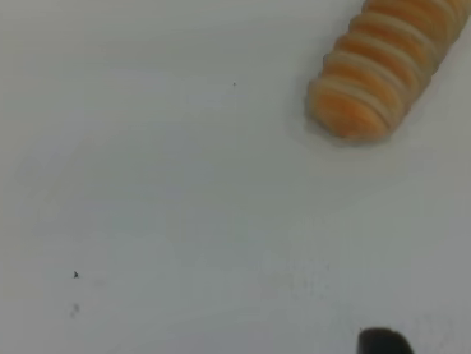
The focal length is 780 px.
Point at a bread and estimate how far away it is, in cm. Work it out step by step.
Pixel: (391, 46)
Opposite edges: (351, 20), (433, 74)
Size in the image = √((433 - 351)² + (74 - 20)²) = 98 px
Physical size ≈ 6.4 cm
Distance = focal length · physical size / size in the image = 780 · 6.4 / 98 = 50.9 cm
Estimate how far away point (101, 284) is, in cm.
47.3
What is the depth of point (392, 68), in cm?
48.6
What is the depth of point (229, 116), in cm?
51.8
